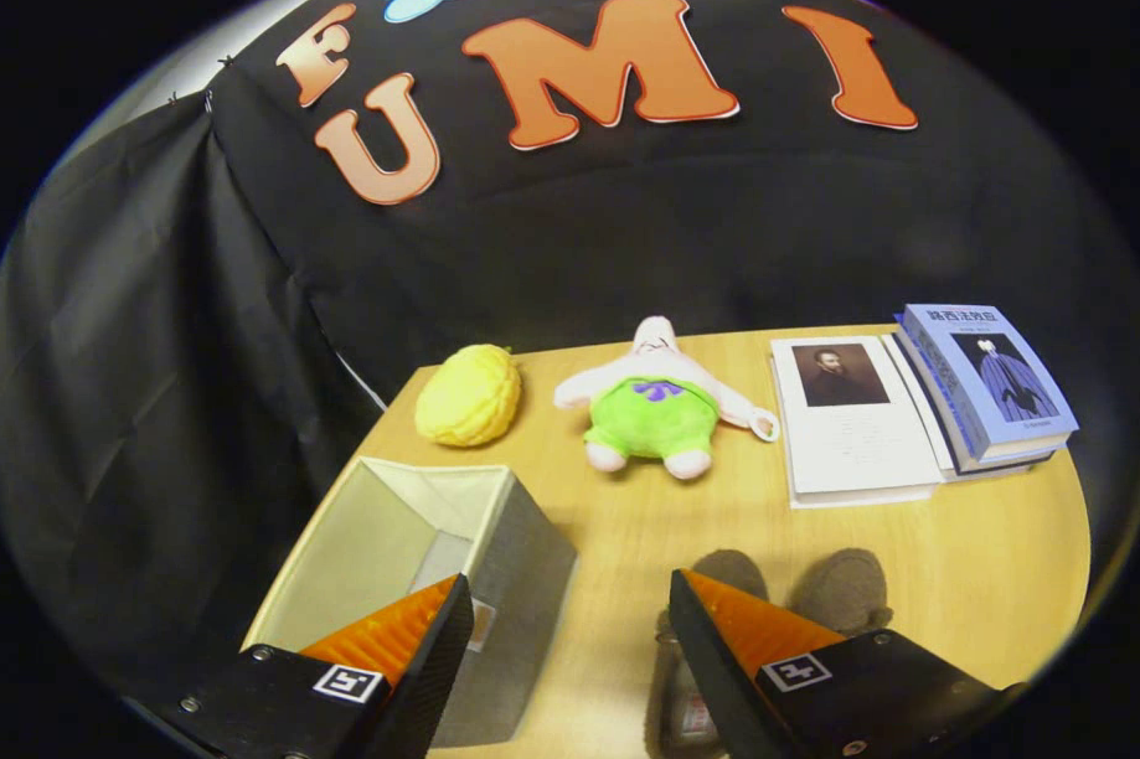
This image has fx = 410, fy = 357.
- the yellow plush toy real width: 5.4 inches.
- the grey fabric storage box vs the yellow plush toy nearer: The grey fabric storage box.
- depth of the white book at <860, 447>: 13.3 inches.
- direct distance the grey fabric storage box at <413, 523>–the yellow plush toy at <469, 399>: 7.9 inches.
